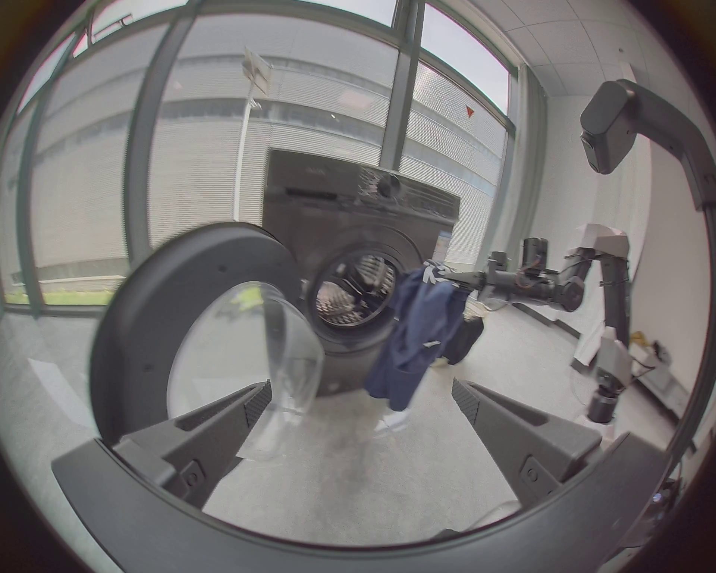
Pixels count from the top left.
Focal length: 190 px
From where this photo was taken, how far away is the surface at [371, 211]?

46.9 cm

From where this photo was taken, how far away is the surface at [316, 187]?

39.1 cm

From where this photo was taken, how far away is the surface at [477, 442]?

57.7 cm

